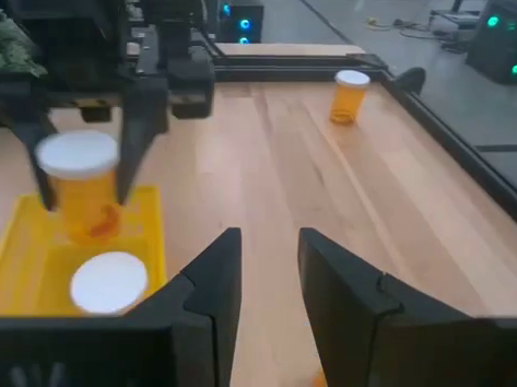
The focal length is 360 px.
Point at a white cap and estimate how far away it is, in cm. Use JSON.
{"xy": [110, 279], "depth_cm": 21.6}
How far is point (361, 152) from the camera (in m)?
0.457
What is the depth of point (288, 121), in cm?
50.5
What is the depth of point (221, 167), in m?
0.417
